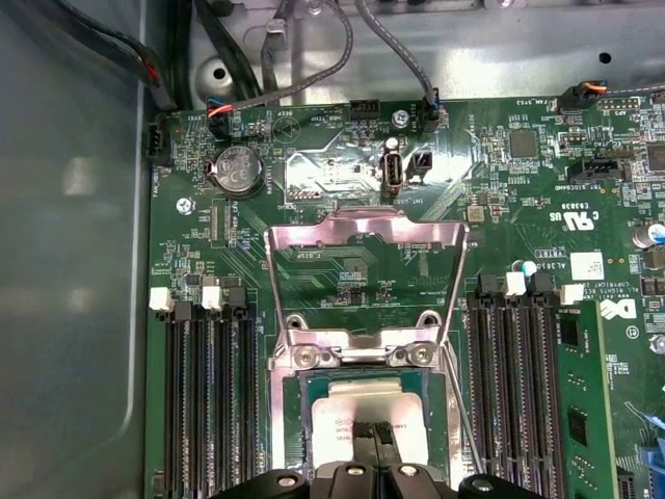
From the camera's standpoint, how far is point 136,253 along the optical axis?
17.1 centimetres

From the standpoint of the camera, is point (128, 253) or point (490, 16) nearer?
point (128, 253)

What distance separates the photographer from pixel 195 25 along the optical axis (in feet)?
0.678

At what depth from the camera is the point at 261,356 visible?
0.557 feet

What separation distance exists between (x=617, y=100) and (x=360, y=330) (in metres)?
0.151

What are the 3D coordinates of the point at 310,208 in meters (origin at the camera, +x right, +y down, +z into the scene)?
(-0.010, -0.020, 0.177)

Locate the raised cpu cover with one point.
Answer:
(364, 220)

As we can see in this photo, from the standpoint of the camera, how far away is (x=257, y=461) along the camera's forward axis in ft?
0.540

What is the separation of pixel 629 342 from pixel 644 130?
9.1 centimetres

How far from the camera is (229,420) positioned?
0.545 ft

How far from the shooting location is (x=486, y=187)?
0.175 metres

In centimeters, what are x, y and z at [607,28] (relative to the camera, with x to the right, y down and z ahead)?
(13.2, -10.9, 19.6)

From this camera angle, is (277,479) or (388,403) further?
(388,403)

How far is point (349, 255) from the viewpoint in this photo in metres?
0.174

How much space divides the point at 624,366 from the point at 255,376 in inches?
5.93

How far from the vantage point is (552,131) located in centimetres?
17.7

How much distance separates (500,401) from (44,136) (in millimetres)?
183

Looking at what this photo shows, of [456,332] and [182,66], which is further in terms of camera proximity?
[182,66]
